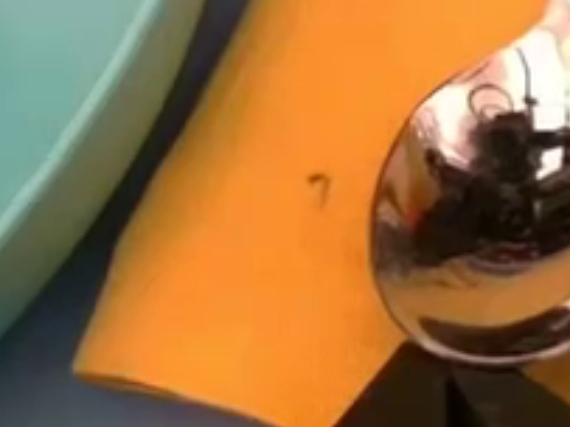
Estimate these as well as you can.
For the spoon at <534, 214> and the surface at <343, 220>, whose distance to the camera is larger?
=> The surface at <343, 220>.
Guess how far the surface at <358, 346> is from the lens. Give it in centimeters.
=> 12.6 cm.
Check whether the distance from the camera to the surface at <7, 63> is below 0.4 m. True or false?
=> True.
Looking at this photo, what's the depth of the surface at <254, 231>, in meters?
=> 0.139 m.
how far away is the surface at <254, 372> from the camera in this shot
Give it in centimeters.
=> 12.8 cm.
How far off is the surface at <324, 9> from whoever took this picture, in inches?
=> 6.2 in.
